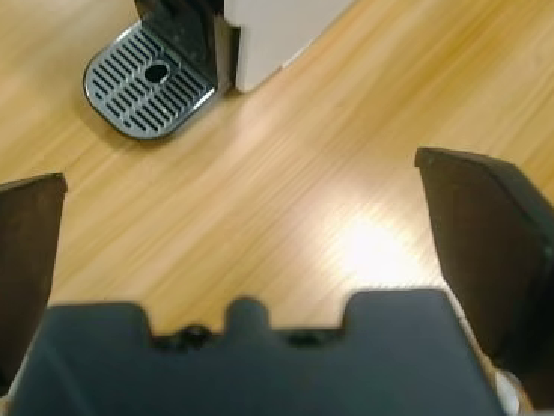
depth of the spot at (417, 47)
40.0 cm.
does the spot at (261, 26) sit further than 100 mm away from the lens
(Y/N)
Y.
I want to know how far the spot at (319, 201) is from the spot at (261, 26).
13.7 cm.
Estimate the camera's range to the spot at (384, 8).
40.4 cm.
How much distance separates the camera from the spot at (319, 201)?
35.4 cm.
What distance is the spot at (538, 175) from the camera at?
38.7 cm.
